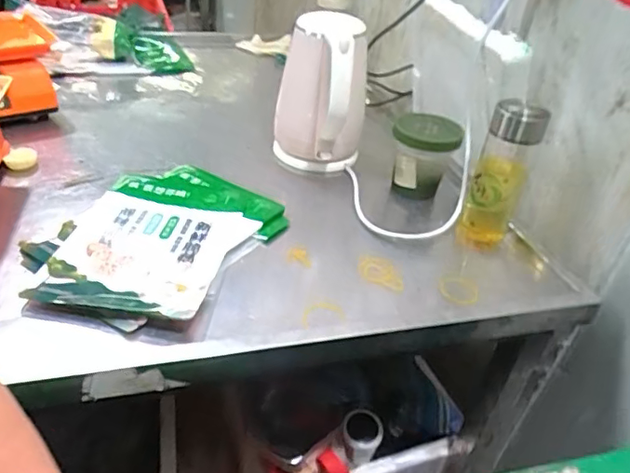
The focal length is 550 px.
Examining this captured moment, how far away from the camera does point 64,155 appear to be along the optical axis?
83.7cm

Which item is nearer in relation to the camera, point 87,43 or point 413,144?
point 413,144

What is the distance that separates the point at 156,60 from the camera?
118.2 centimetres

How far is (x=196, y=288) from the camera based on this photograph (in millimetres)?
609

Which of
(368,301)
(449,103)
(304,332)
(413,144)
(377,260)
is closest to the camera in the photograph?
(304,332)

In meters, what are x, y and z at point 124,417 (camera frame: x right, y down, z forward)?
(-0.354, 0.336, 0.990)

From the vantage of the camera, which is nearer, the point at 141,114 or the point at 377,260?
the point at 377,260

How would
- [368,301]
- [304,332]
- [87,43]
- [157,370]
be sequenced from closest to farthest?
[157,370] < [304,332] < [368,301] < [87,43]

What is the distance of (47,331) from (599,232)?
0.67 meters

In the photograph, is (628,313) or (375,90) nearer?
(628,313)

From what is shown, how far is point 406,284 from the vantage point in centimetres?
70.2

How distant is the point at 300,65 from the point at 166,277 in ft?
1.35

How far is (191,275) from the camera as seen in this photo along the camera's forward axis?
2.072 ft

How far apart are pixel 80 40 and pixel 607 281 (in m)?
1.04

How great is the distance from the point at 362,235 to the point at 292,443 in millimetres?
333

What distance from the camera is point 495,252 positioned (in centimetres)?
77.7

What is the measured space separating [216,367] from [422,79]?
65.5 centimetres

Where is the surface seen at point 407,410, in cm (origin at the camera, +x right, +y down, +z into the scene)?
(15.2, 28.9, 91.6)

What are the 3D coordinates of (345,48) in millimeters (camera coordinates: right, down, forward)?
(41, -255, 759)

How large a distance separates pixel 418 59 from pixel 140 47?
0.61 meters

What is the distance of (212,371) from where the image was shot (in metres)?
0.54

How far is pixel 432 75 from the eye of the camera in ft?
3.08

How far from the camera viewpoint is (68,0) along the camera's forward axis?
149.2 centimetres
